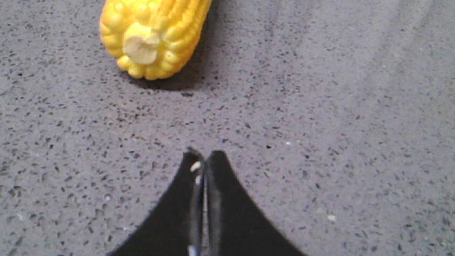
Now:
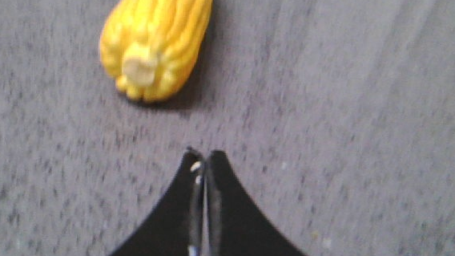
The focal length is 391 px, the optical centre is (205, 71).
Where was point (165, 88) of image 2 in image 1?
[167, 67]
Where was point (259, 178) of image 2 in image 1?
[263, 155]
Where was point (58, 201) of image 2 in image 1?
[60, 176]
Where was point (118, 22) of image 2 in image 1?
[119, 1]
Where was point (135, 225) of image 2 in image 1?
[138, 201]
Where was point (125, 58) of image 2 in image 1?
[126, 38]
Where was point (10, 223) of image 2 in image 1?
[11, 197]
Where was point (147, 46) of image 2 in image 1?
[149, 26]
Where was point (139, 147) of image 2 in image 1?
[142, 125]
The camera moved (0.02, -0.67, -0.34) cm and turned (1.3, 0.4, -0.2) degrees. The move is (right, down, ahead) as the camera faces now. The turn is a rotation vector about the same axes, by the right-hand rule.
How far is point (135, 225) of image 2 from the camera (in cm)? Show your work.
In image 1: (138, 201)
Lens distortion: small
With the camera's turn undone = (138, 201) rotated by (-1.3, -0.4, 0.2) degrees = (134, 211)
Shift in y = 211 - 225 = -14 px
Pixels from centre = 211 - 71 = 140 px
Depth = (focal length * move down - pixels from centre * move ahead) / shift = (391 * (-0.67) - 140 * (-0.34)) / (-14) = (-261.97 - (-47.6)) / (-14) = -214.37 / (-14) = 15.3 cm
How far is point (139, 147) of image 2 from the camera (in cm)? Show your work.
In image 1: (142, 125)
Lens distortion: small
With the camera's turn undone = (142, 125) rotated by (-1.3, -0.4, 0.2) degrees = (139, 134)
Shift in y = 134 - 147 = -13 px
Pixels from centre = 134 - 71 = 63 px
Depth = (focal length * move down - pixels from centre * move ahead) / shift = (391 * (-0.67) - 63 * (-0.34)) / (-13) = (-261.97 - (-21.42)) / (-13) = -240.55 / (-13) = 18.5 cm
